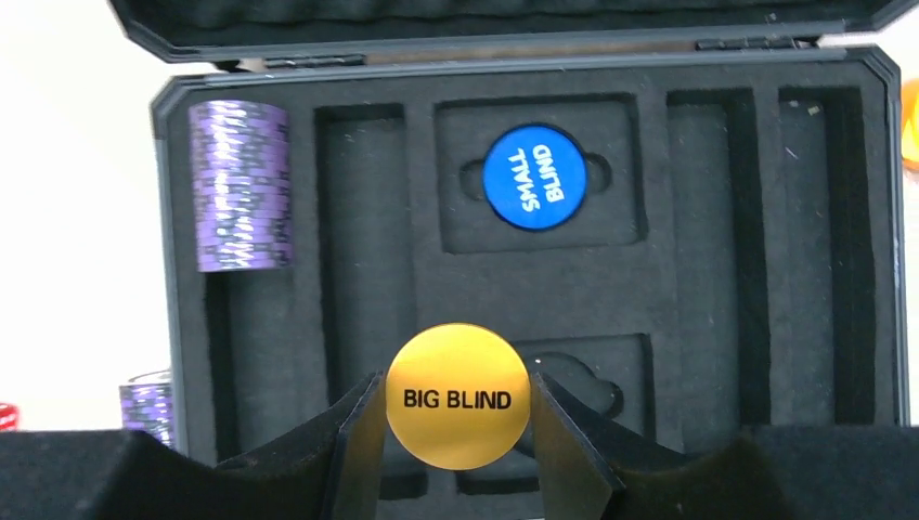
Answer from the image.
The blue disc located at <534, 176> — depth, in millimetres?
224mm
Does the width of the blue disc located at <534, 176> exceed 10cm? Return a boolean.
False
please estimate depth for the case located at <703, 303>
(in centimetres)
23.2cm
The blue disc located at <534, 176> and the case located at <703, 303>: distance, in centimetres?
10.5cm
